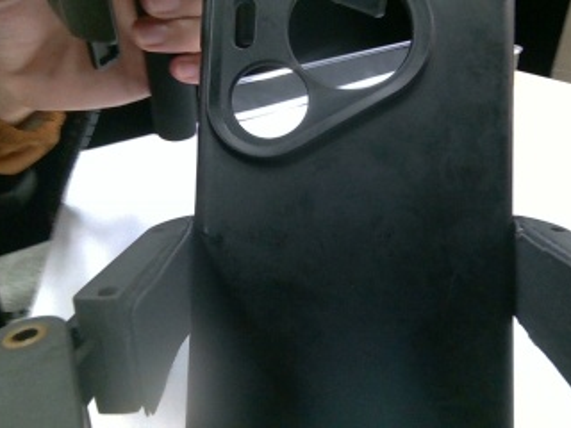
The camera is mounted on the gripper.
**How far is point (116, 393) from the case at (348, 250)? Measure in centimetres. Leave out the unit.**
5

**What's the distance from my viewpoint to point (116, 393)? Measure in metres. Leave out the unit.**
0.07

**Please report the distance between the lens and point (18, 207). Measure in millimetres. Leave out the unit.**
409

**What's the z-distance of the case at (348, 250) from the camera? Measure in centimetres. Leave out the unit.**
8

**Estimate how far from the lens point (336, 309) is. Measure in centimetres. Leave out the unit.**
8

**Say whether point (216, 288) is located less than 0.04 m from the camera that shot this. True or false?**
False

